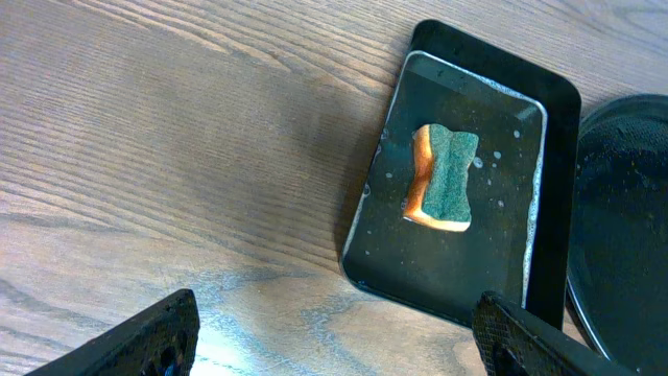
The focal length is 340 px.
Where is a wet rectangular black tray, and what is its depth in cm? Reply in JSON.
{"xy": [472, 89], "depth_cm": 36.2}
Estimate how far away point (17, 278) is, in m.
0.237
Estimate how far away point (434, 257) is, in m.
0.300
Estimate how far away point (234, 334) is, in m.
0.254
